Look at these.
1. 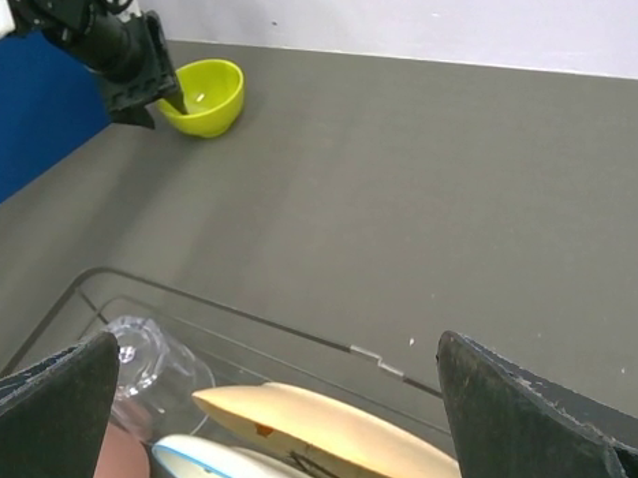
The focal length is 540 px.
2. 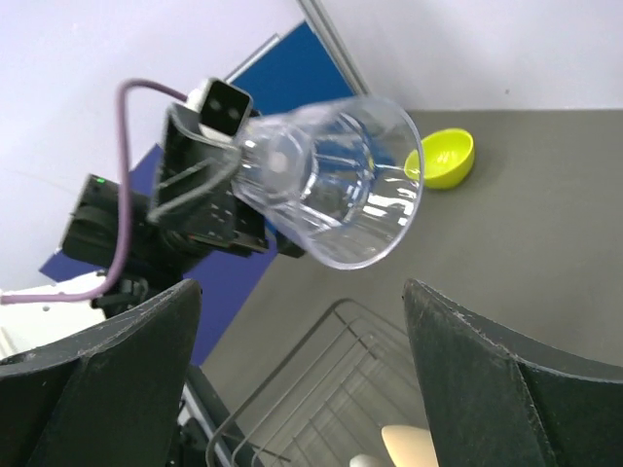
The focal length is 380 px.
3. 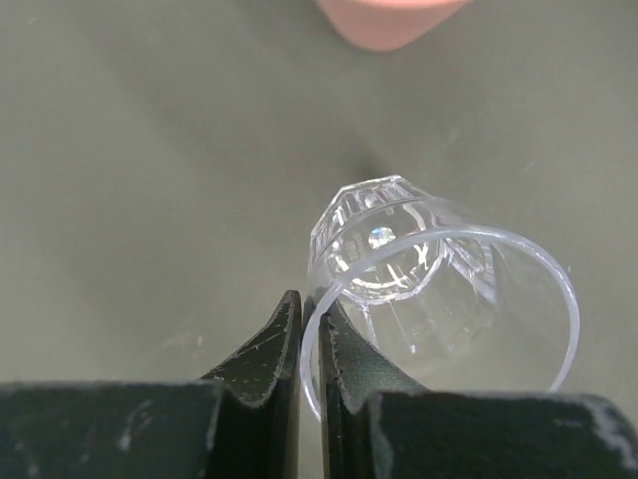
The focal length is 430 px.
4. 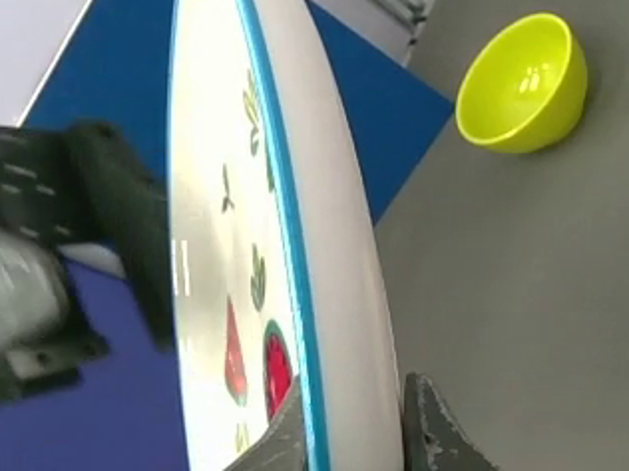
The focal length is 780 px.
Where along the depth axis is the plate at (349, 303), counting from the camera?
3.7 in
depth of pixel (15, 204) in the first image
26.5 in
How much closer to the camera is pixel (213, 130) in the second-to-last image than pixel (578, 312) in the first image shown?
9.2 in
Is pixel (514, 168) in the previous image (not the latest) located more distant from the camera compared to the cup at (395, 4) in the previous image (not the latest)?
Yes
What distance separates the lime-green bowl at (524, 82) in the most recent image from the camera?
24.6 in
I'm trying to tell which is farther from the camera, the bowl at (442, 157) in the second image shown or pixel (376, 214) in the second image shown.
The bowl at (442, 157) in the second image shown
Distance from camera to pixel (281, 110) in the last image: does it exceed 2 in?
Yes
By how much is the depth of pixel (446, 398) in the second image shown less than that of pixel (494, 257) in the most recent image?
19.8 in
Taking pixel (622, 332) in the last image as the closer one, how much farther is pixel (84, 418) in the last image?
10.0 in
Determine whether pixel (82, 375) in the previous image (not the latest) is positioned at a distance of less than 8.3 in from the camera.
No
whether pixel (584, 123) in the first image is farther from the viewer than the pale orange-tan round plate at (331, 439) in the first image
Yes
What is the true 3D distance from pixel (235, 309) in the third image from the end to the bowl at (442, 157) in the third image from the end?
18.9 in
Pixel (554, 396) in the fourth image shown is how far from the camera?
19.8 in
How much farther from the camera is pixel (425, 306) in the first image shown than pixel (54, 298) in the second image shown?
6.6 in
